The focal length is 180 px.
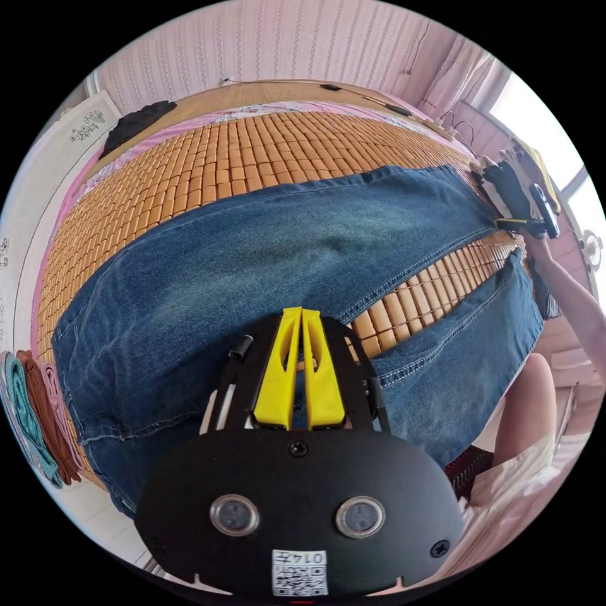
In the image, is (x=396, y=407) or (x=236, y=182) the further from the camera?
(x=236, y=182)

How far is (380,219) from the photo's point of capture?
228 millimetres

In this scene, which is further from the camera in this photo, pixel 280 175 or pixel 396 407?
pixel 280 175

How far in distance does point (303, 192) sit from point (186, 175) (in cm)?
24.1

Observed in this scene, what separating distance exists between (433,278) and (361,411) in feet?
0.84

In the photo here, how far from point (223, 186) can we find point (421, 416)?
0.44m

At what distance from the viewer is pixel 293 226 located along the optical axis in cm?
20.0

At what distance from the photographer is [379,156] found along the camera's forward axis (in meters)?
0.31

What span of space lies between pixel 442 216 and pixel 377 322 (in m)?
0.28

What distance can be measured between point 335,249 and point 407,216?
0.16 meters

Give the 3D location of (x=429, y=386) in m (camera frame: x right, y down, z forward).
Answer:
(0.153, 0.096, 0.180)

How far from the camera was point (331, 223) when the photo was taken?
0.685 feet

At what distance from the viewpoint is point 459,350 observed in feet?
0.64

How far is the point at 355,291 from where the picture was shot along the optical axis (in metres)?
0.20

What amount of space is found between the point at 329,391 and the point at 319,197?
0.25 meters

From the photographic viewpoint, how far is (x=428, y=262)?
23.1cm

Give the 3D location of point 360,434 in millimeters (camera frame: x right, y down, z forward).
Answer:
(18, 41, 49)

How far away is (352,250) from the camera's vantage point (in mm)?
210

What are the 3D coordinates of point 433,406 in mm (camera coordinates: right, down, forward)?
(162, 124, 173)

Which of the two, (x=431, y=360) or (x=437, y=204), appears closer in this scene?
(x=431, y=360)

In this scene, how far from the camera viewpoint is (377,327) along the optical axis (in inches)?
7.86
